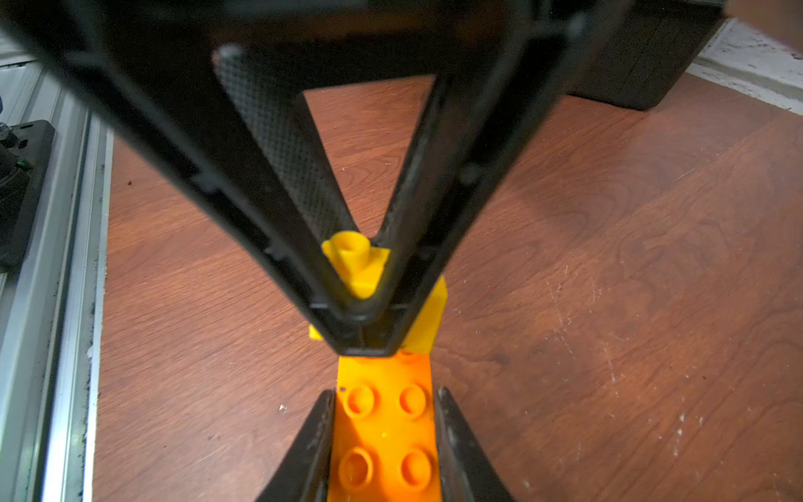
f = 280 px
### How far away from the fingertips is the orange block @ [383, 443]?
about 15 mm

